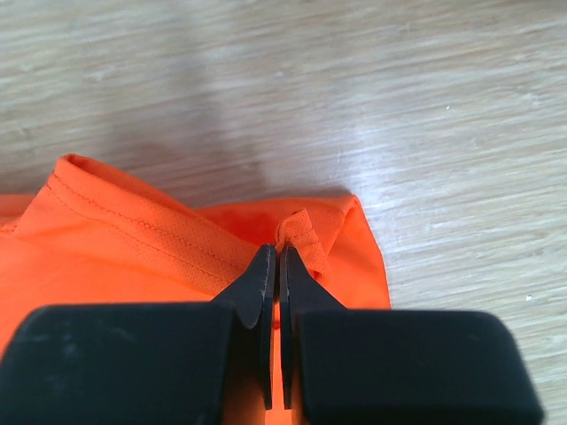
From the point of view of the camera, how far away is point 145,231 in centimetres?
16.0

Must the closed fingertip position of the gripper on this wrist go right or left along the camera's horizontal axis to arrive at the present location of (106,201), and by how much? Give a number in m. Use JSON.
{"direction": "left", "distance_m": 0.079}

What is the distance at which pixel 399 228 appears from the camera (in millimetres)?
229

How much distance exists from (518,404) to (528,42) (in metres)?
0.245

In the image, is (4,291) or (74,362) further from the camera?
(4,291)

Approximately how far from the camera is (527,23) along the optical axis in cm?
20.2

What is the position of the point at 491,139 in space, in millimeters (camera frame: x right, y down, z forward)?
(130, -46, 217)

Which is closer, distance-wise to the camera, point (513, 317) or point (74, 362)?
point (74, 362)

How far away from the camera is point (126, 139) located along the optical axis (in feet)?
0.671

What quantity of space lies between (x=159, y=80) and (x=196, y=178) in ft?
0.196

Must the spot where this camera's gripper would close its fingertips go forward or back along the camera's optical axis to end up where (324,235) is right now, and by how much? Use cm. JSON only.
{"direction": "forward", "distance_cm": 4.7}

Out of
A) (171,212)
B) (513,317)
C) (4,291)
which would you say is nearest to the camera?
(171,212)

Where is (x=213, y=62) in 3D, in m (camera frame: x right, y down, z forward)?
(-0.041, -0.085, 0.197)

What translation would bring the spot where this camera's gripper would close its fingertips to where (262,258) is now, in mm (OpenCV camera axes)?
(-5, -2, -26)

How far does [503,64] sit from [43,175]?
11.22 inches

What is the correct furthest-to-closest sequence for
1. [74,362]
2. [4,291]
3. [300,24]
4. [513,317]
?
[513,317], [4,291], [300,24], [74,362]

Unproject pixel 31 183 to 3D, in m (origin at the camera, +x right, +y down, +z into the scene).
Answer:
(-0.153, -0.017, 0.208)

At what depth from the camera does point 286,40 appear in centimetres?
19.6

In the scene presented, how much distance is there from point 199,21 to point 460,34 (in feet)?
0.493

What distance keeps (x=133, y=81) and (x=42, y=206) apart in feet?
0.276

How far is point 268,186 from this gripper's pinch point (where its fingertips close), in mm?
76

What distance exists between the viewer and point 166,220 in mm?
161

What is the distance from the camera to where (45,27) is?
0.188 meters

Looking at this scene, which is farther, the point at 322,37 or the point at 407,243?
the point at 407,243

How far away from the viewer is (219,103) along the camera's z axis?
203 millimetres

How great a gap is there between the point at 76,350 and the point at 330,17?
20.9cm

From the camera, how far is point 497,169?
8.76 inches
